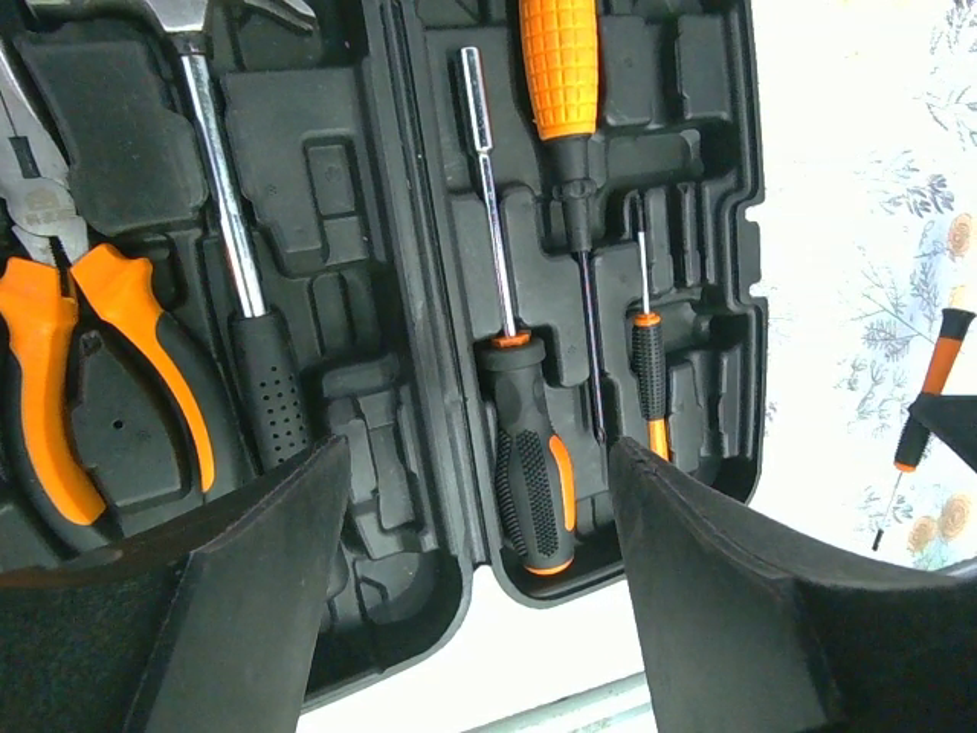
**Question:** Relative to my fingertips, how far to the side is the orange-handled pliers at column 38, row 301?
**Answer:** left 12.1 cm

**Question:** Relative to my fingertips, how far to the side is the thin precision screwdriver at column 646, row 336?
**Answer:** right 6.8 cm

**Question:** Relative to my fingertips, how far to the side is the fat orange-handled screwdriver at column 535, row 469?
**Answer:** right 2.0 cm

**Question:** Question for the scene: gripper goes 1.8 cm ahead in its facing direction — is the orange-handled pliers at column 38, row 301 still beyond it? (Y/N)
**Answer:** Y

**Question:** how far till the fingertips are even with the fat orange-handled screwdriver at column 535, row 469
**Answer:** 3.6 cm

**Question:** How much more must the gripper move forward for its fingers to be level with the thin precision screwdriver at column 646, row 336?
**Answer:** 8.9 cm

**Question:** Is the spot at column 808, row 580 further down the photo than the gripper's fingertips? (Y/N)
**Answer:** Y

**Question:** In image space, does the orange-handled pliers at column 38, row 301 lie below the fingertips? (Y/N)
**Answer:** N

